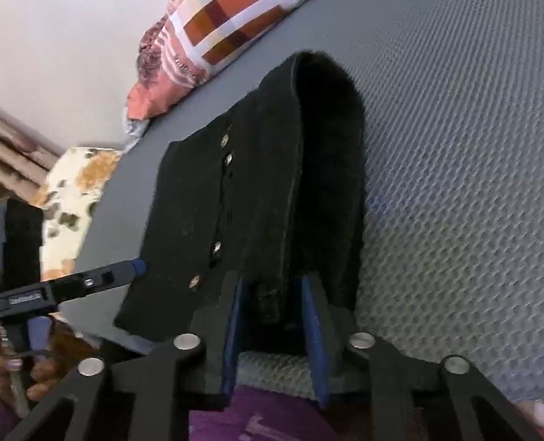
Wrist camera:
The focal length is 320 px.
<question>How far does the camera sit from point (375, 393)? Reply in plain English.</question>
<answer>Along the camera's viewing axis, point (375, 393) is 60 millimetres out.</answer>
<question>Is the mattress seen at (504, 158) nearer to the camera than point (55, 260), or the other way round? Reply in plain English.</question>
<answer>Of point (55, 260) and the mattress seen at (504, 158), the lower depth value goes to the mattress seen at (504, 158).</answer>
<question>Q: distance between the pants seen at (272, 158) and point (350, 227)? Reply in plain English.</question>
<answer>The distance from the pants seen at (272, 158) to point (350, 227) is 52 millimetres.</answer>
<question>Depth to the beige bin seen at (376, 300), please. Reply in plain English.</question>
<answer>I'd need a view that shows the beige bin, and this one doesn't.</answer>
